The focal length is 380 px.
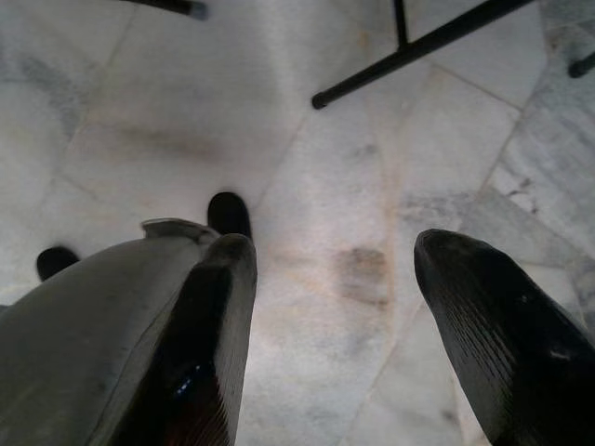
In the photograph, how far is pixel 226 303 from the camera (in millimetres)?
66

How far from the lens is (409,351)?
669 millimetres

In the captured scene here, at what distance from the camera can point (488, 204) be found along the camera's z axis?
26.08 inches

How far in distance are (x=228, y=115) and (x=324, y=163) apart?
0.181 meters

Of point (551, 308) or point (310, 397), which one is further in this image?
point (310, 397)

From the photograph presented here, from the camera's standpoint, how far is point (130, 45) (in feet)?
2.028

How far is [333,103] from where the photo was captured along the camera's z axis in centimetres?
63.3

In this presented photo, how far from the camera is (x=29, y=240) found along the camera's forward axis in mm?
638

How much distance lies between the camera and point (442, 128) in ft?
2.120

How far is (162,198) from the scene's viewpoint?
2.089 ft

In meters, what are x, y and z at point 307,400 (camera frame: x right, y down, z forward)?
(0.015, 0.326, 0.672)

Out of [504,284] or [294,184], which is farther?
[294,184]

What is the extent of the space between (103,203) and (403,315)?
55.2 centimetres

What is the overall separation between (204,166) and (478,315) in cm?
60.8

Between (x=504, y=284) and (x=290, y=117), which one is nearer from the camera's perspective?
(x=504, y=284)

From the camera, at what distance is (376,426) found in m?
0.679

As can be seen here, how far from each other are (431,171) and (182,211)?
43.3cm

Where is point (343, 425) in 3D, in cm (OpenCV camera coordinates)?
(8.1, 37.2, 67.8)

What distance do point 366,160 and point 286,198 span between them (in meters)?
0.151

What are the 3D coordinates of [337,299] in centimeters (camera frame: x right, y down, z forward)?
(6.7, 14.1, 65.9)

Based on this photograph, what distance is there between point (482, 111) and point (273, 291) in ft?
1.565
